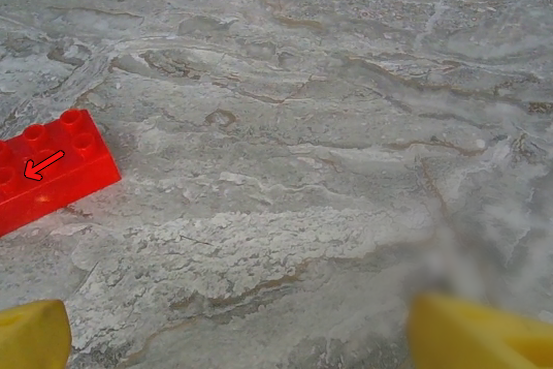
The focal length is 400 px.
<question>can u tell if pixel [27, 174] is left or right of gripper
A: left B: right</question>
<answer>A</answer>
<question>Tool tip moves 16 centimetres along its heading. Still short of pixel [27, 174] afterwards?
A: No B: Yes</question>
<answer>A</answer>
